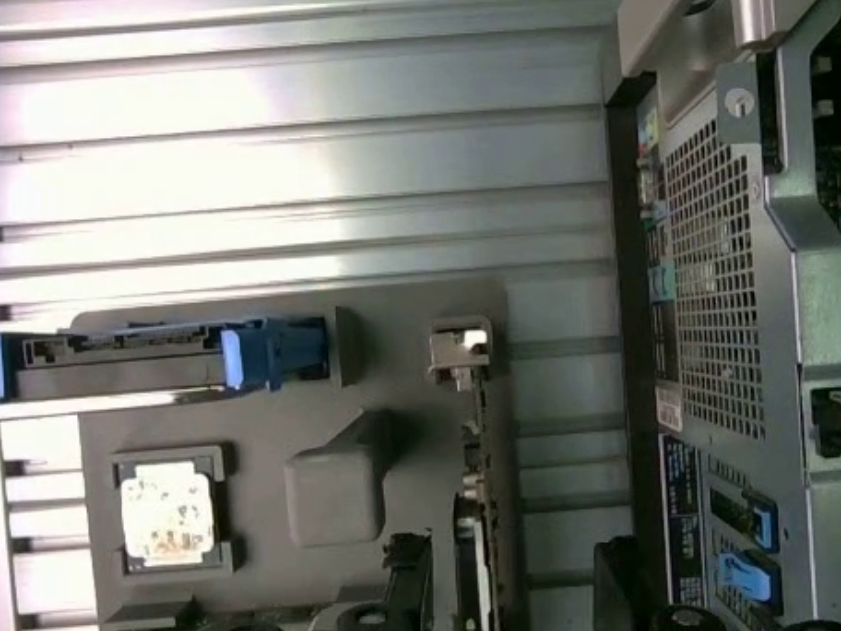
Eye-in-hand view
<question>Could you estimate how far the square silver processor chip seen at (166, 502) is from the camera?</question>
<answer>0.348 meters</answer>
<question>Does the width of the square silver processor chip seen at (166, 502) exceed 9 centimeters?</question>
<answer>No</answer>
